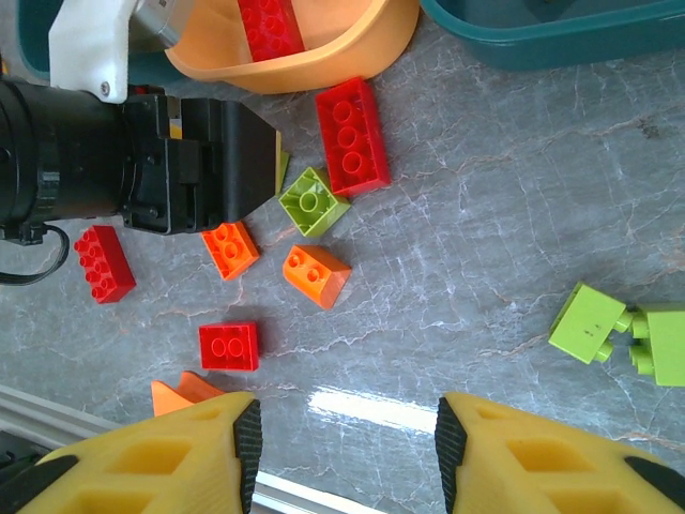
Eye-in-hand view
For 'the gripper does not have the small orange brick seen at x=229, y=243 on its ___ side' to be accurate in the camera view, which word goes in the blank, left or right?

right

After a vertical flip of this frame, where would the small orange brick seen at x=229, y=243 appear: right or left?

left

